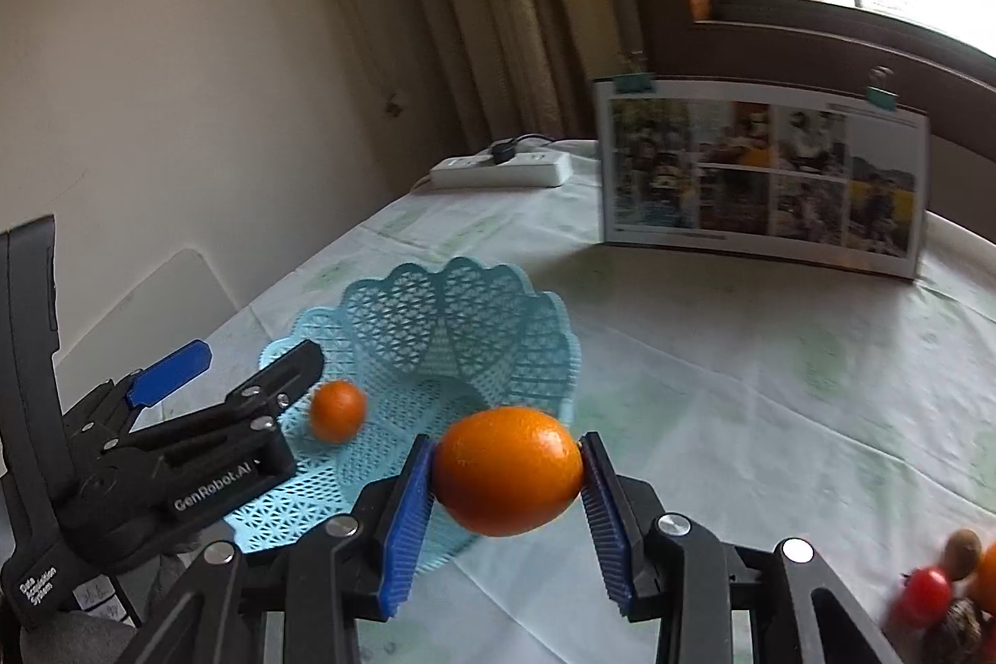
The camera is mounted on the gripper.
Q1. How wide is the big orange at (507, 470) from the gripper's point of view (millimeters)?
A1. About 39 mm

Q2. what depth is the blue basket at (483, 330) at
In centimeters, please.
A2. About 27.1 cm

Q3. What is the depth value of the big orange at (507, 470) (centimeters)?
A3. About 10.0 cm

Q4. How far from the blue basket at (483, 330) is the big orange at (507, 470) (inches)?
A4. About 6.9 in

